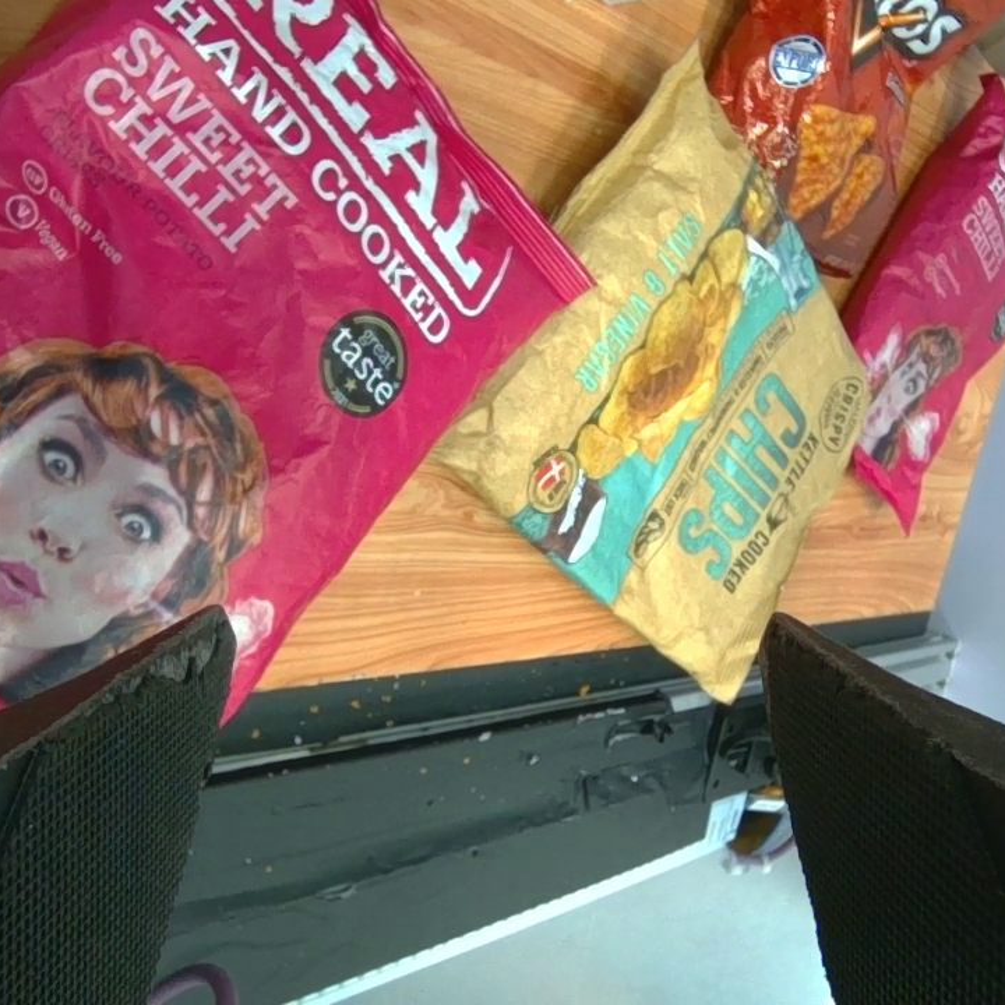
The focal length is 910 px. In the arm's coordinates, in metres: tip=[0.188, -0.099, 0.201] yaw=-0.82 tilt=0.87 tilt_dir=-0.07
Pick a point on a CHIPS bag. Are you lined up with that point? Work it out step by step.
CHIPS bag: at (91, 374)
Going straight down, the gripper lands at: (158, 453)
Offset right in the picture ≈ -0.014 m
Offset up in the picture ≈ 0.022 m
Picture right, in the arm's axes = (cos(yaw), sin(yaw)) = (cos(-0.82), sin(-0.82)) = (0.682, -0.731)
Picture up, in the arm's axes = (-sin(yaw), cos(yaw)) = (0.731, 0.682)
Move = offset right * picture right + offset up * picture up = -0.014 * (0.682, -0.731) + 0.022 * (0.731, 0.682) = (0.007, 0.025) m
Target = tip + move = (0.188, -0.099) + (0.007, 0.025) = (0.195, -0.074) m
Distance to move = sqrt(0.007^2 + 0.025^2) = 0.026 m
Lined up (within 0.02 m)? 0.026 >= 0.02, so no
